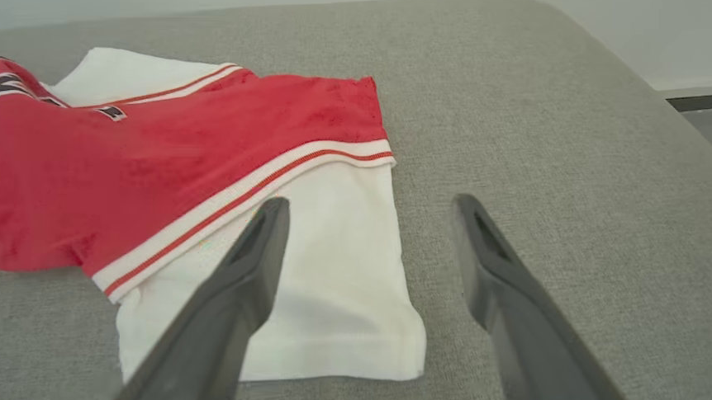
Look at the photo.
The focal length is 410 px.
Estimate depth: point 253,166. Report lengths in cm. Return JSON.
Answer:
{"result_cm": 21.4}
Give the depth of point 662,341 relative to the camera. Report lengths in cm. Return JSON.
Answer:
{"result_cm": 18.1}
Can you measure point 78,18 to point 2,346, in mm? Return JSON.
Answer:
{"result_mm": 579}
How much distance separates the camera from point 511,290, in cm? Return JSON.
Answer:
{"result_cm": 7.9}
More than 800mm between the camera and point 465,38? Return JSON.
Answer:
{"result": false}
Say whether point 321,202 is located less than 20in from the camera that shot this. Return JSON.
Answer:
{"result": true}
